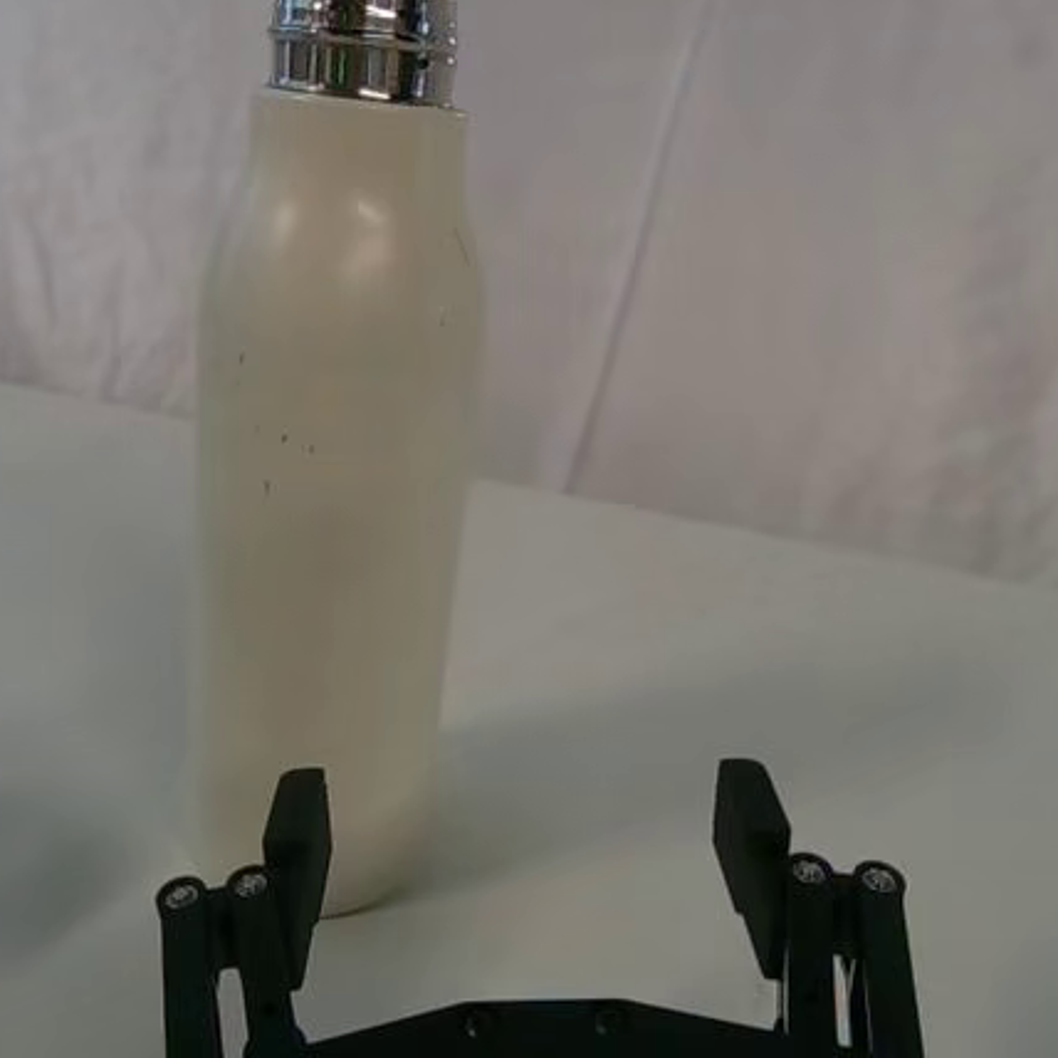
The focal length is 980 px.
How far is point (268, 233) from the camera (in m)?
0.197
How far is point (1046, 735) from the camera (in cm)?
37.6
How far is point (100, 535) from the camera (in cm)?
44.6
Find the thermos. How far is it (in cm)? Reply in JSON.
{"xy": [334, 468], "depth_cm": 20.7}
